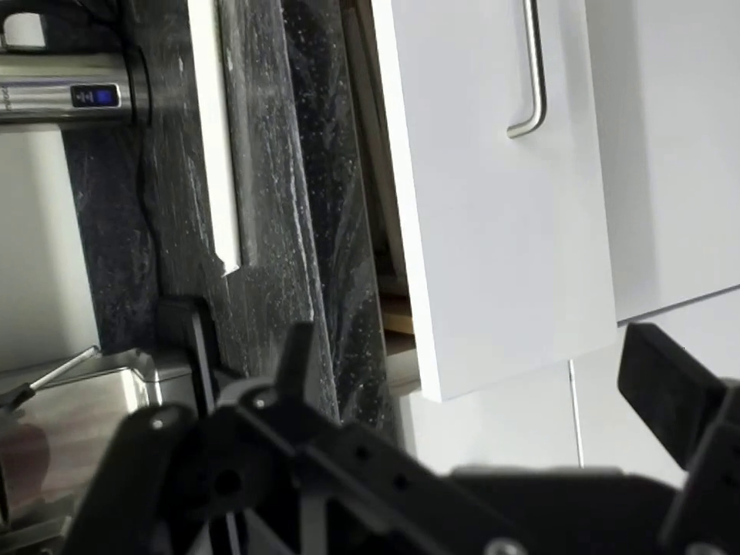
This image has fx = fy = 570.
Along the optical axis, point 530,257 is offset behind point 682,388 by 240 mm.
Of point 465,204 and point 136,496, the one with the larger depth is point 465,204.
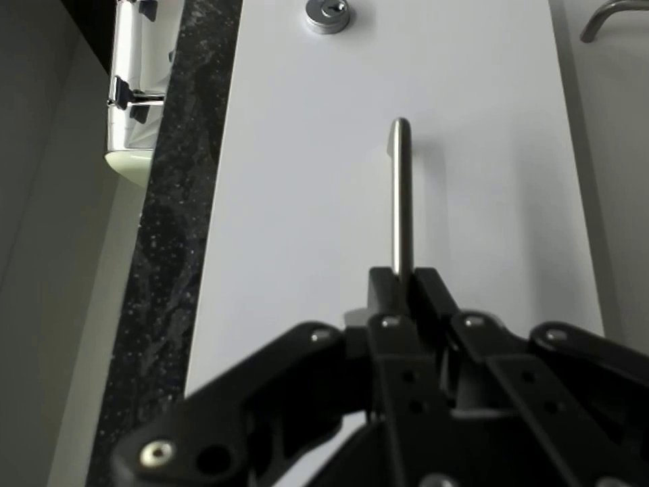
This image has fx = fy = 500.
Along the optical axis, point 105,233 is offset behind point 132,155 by 363 mm.
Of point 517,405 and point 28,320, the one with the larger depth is point 28,320.
